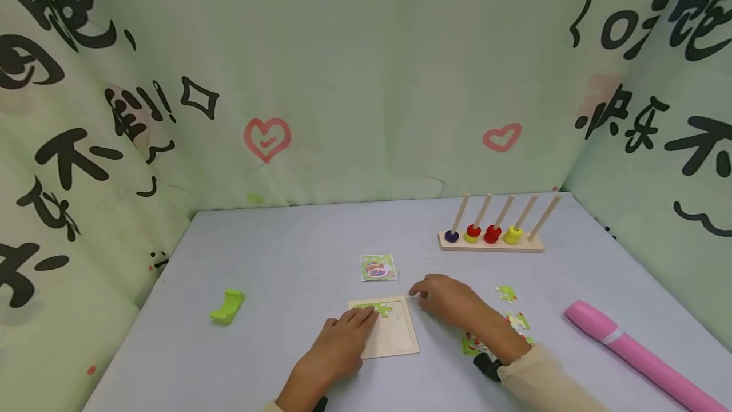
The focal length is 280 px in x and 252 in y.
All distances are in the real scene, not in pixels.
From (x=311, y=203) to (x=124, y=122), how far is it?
424 mm

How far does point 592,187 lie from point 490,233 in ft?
0.988

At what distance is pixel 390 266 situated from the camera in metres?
0.585

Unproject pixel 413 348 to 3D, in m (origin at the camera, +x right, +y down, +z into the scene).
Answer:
(0.093, 0.260, 0.458)

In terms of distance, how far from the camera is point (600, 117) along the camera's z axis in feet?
2.002

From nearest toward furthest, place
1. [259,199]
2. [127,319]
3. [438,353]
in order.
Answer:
[438,353]
[127,319]
[259,199]

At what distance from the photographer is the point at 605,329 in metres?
0.442

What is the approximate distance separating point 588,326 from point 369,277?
1.225 feet

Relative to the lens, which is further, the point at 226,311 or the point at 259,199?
the point at 259,199

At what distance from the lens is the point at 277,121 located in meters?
0.597

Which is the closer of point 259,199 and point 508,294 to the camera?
point 508,294

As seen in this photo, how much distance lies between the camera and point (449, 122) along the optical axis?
615 millimetres

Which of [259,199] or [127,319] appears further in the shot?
[259,199]

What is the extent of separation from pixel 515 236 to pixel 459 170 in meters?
0.209

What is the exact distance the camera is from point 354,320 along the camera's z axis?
45.6 centimetres

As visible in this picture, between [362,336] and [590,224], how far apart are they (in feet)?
2.007

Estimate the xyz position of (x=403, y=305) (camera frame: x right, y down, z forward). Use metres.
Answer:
(0.087, 0.206, 0.516)

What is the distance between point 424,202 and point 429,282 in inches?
12.49

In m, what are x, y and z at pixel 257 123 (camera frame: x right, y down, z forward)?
(-0.208, -0.192, 0.586)

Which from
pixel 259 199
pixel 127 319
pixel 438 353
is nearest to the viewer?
pixel 438 353

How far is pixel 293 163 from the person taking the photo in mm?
652

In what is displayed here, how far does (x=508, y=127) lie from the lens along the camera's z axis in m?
0.614

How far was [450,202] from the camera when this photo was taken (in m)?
0.729
